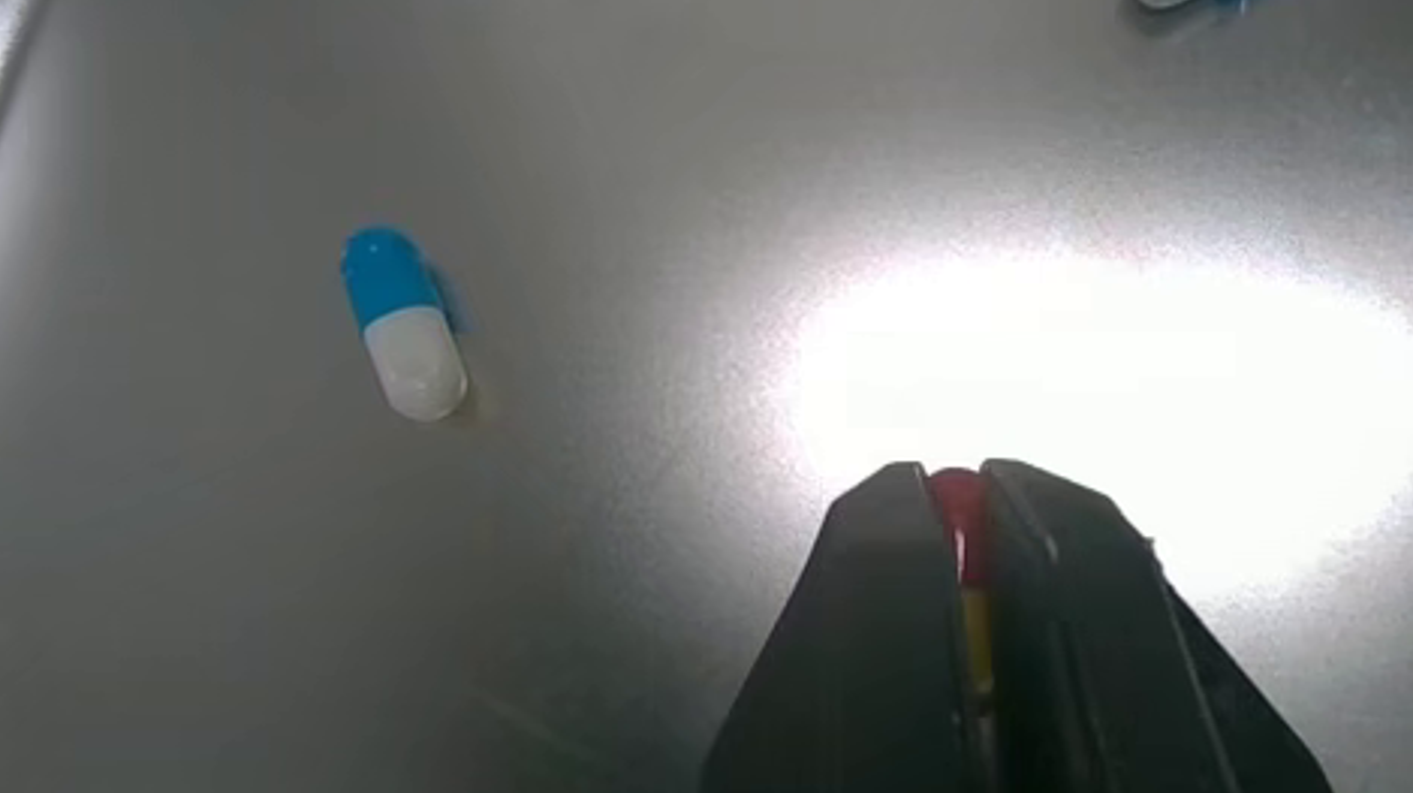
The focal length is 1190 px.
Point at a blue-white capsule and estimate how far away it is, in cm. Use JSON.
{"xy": [387, 281], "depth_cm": 11.0}
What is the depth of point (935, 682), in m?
0.07
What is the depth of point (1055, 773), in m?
0.07
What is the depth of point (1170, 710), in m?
0.07
